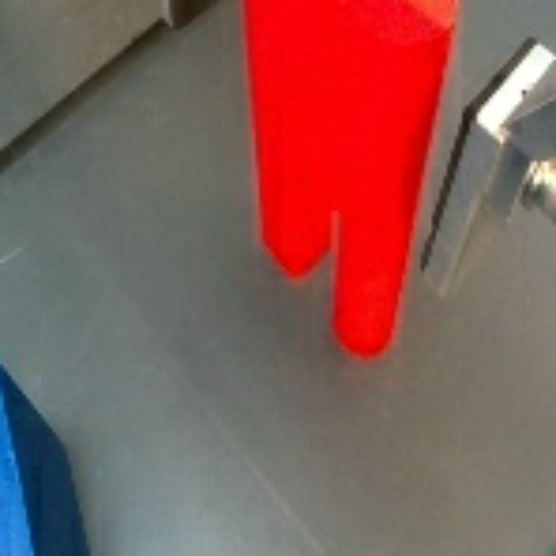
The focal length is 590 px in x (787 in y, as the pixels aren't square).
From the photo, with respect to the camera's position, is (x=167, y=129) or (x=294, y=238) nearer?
(x=294, y=238)

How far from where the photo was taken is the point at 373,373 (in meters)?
0.189

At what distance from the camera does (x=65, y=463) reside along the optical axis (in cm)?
17.5

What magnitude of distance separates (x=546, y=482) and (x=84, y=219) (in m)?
0.167

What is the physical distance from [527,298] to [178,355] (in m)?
0.117

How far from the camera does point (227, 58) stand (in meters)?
0.247

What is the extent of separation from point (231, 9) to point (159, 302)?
0.114 metres

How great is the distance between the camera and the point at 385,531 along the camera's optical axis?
6.72 inches

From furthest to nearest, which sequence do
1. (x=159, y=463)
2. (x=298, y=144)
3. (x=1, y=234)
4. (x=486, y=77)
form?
(x=486, y=77)
(x=1, y=234)
(x=159, y=463)
(x=298, y=144)

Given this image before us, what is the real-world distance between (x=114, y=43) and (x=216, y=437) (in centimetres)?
13.0

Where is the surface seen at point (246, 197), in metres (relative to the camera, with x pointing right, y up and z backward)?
(-0.012, 0.023, -0.218)

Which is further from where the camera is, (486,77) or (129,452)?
(486,77)

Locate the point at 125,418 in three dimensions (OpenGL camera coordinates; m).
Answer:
(-0.048, -0.033, -0.186)

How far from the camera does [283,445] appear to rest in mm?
181

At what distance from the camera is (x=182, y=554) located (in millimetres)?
170

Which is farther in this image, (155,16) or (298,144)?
(155,16)

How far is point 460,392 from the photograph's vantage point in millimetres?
186

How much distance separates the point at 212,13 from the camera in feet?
0.846

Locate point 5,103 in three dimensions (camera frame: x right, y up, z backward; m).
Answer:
(-0.103, 0.050, -0.218)

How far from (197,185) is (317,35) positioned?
0.106 metres

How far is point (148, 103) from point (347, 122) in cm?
13.2

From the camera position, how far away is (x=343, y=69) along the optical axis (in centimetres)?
12.1

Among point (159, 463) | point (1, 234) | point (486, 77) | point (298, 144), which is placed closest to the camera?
point (298, 144)
